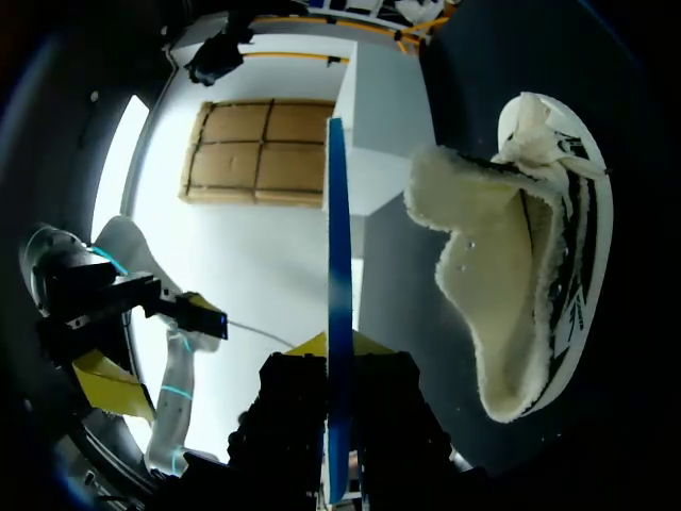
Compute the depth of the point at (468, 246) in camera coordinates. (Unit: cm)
Roughly 13.2 centimetres from the viewpoint.
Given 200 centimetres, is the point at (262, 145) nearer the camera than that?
yes
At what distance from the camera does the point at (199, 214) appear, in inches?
About 53.2 inches from the camera.
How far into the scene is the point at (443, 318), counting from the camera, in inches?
11.0 inches, roughly.
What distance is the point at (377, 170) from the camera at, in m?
Roughly 0.357 metres.
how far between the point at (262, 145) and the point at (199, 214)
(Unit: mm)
It comes to 648 millimetres.
